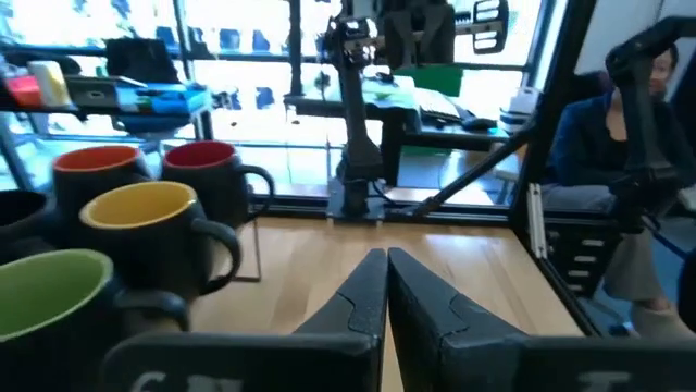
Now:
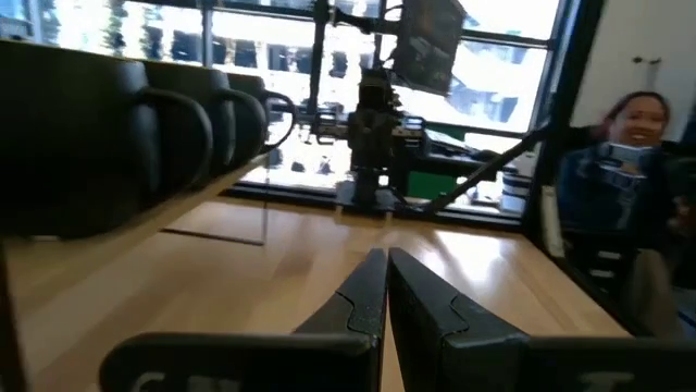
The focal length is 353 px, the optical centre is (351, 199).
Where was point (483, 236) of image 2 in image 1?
[472, 237]
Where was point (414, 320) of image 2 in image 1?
on the gripper
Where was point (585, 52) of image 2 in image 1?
[576, 51]
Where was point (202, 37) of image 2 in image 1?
out of view
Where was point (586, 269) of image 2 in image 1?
[571, 256]
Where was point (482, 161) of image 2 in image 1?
[475, 133]
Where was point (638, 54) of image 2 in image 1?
out of view
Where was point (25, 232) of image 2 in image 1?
out of view
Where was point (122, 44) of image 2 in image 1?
out of view
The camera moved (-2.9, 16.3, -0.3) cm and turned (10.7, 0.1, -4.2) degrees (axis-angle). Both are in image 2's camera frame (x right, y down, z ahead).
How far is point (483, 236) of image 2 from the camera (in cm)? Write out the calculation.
In image 1: (472, 237)
Lens distortion: small
Without the rotation = (472, 237) rotated by (-10.7, -0.1, 4.2) degrees = (471, 315)
Disparity in y = 315 − 236 = 79 px
Pixels from centre = 315 − 199 = 116 px
Depth = (focal length × move down − pixels from centre × move ahead) ÷ disparity = (353 × 16.3 − 116 × (-0.3)) ÷ 79 = (5753.9 − (-34.8)) ÷ 79 = 5788.7 ÷ 79 = 73.3 cm
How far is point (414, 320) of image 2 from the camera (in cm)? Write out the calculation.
In image 1: it moves with the camera, so can't triangulate
Estimated depth ≈ 7.3 cm
